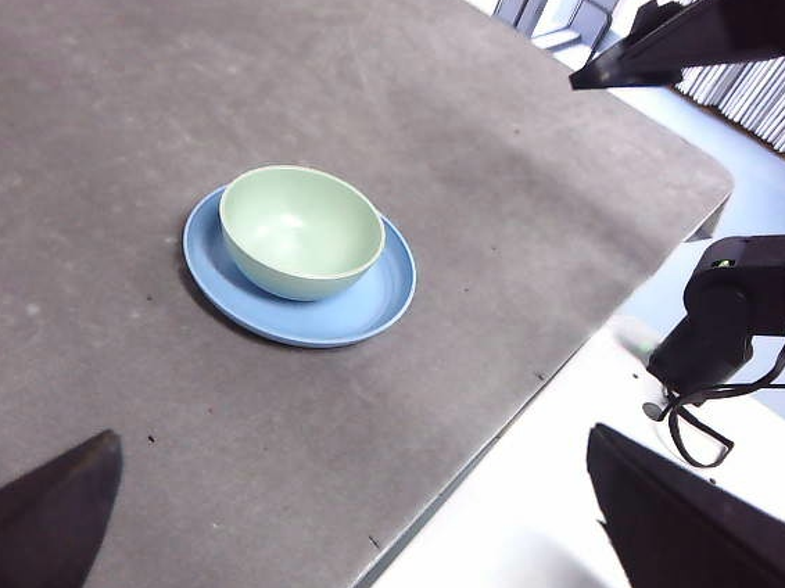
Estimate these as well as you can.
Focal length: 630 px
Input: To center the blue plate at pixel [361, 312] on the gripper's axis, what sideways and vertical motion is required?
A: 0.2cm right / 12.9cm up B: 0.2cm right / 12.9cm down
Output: B
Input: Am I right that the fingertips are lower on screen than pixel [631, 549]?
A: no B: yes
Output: A
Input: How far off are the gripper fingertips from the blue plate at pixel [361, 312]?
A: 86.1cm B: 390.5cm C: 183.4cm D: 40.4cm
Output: D
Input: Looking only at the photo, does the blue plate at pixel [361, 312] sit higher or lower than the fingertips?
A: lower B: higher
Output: B
